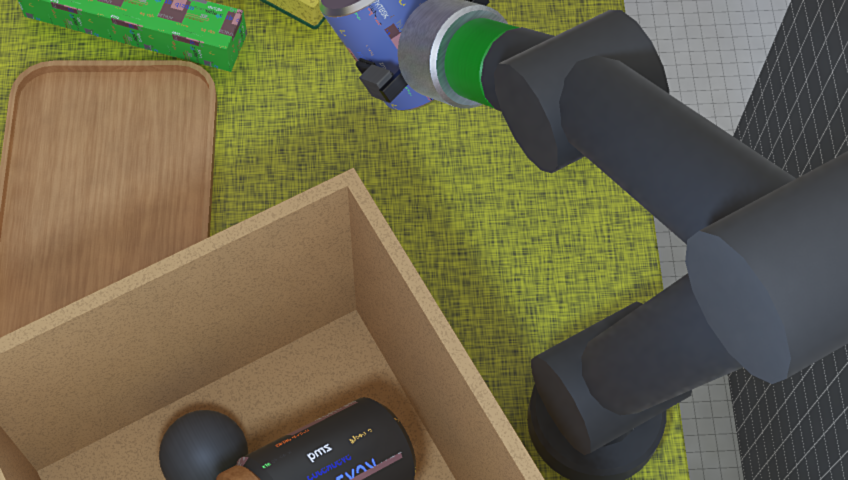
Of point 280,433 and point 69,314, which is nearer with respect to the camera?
point 69,314

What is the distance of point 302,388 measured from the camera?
3.697 ft

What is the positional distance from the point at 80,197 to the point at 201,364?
0.210 meters

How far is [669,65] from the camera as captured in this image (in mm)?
2299

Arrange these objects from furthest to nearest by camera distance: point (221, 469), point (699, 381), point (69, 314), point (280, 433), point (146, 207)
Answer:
point (146, 207) > point (280, 433) > point (221, 469) > point (69, 314) > point (699, 381)

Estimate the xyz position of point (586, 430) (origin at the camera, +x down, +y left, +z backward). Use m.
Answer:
(0.133, -0.113, -0.988)

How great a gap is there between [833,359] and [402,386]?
665 millimetres

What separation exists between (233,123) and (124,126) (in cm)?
9.4

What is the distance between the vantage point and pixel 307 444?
956mm

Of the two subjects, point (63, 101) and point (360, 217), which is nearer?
point (360, 217)

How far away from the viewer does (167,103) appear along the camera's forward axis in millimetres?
1239

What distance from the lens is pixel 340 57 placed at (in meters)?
1.266

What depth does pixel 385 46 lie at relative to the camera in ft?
3.564

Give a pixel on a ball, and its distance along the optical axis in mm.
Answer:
(201, 446), 1037 mm

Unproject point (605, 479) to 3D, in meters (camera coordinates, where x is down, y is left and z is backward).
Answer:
(0.183, -0.139, -1.081)

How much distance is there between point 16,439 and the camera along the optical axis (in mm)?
1026

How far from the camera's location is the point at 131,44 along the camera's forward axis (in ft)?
4.150

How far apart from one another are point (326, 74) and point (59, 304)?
0.308 metres
